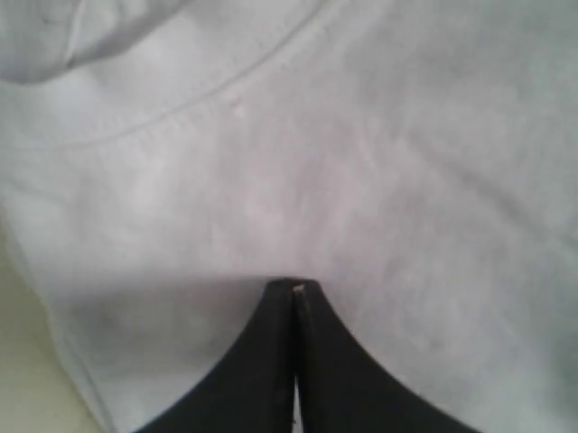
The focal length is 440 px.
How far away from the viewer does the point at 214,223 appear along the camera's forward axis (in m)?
0.12

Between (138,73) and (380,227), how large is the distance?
0.248ft

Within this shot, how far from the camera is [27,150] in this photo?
4.76 inches

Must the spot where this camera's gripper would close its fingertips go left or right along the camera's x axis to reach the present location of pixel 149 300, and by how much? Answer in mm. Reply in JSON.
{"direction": "left", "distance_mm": 42}

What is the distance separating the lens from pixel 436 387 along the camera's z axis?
4.95 inches

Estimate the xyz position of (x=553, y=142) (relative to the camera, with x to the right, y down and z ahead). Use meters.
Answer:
(0.067, -0.013, 0.113)

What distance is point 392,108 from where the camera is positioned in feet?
0.38

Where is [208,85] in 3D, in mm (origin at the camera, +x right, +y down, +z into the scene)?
(-21, -29, 116)

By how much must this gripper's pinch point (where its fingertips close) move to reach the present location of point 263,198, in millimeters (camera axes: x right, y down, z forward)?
(-8, -31, 2)

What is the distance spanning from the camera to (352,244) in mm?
122

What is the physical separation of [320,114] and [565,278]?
0.257ft

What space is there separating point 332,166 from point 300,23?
0.04 meters

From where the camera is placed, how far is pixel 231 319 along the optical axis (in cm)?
12.9

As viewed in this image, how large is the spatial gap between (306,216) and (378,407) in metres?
0.06

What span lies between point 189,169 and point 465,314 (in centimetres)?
8.6

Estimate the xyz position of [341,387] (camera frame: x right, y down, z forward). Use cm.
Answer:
(0.8, 3.0, 7.0)

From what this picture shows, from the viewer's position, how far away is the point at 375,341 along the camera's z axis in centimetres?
12.6

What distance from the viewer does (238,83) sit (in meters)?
0.12

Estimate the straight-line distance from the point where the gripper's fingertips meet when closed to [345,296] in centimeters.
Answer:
1.6

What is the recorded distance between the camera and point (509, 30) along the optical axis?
0.350ft

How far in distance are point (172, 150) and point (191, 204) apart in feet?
0.05

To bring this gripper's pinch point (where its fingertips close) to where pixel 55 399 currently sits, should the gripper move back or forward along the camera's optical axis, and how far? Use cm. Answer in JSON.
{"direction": "forward", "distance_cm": 3.2}
